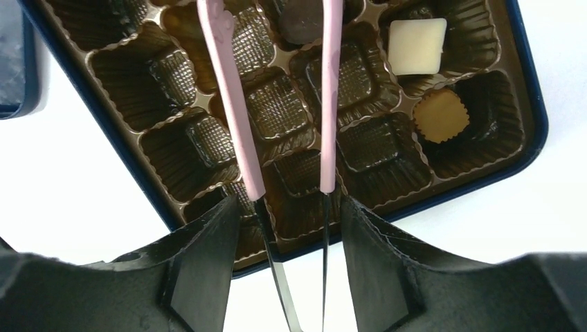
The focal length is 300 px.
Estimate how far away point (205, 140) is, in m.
0.200
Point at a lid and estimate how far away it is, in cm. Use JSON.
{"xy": [19, 77], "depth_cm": 19.9}
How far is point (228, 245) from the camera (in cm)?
12.3
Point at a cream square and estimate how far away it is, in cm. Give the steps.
Pixel: (417, 34)
Endpoints: (416, 20), (418, 74)
Apparent span = √((418 − 416)² + (74 − 20)²) = 54 px
True span ≈ 2.7 cm
Depth = focal length × true span / apparent span = 300 × 2.7 / 54 = 15.0 cm
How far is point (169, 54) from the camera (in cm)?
18.3
